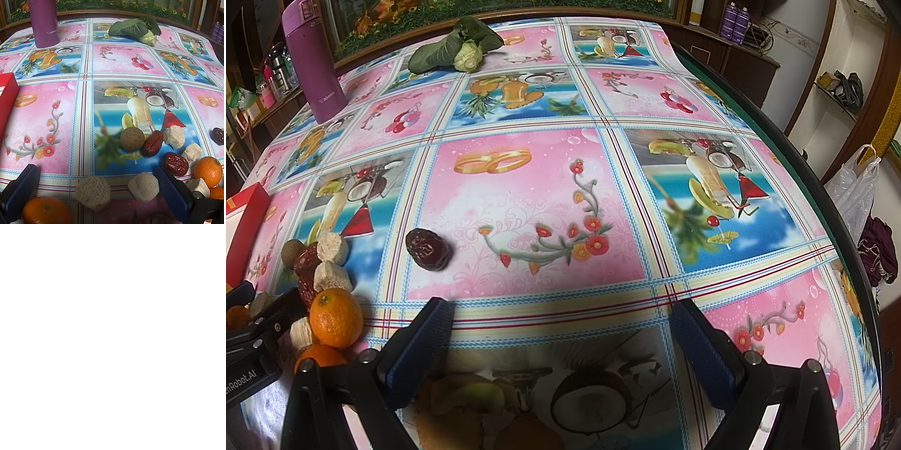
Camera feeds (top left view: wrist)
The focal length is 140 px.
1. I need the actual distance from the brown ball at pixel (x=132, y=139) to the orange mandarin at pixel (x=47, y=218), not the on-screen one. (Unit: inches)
approx. 3.4 inches
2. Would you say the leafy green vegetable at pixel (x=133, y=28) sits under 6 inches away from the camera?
no
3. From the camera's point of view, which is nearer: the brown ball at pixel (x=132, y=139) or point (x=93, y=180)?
point (x=93, y=180)
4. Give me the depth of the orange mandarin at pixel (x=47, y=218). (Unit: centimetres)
approx. 5.5 centimetres
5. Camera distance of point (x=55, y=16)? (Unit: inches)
approx. 9.3 inches
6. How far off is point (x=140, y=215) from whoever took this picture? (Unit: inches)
approx. 3.3 inches
